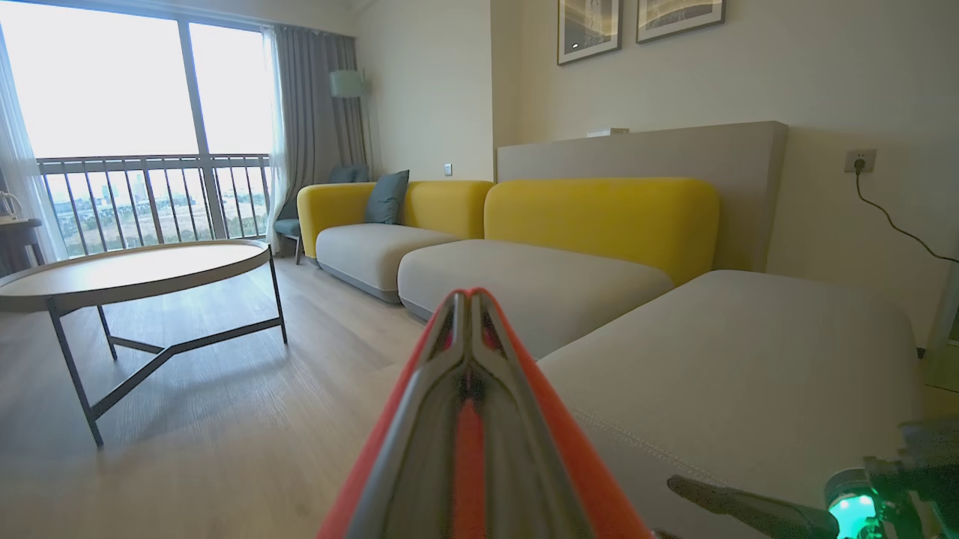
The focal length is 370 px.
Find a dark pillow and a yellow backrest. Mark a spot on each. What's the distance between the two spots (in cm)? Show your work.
Dark pillow: pixel (384, 204), depth ≈ 273.6 cm
Yellow backrest: pixel (637, 219), depth ≈ 143.5 cm
Difference in the image plane ≈ 133.6 cm
Depth difference = 273.6 − 143.5 = 130.1 cm
Distance = √(difference in the image plane² + depth difference²) = √(133.6² + 130.1²) = 186.5 cm
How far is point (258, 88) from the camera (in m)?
3.227
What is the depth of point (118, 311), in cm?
200.2
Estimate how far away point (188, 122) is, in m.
2.927
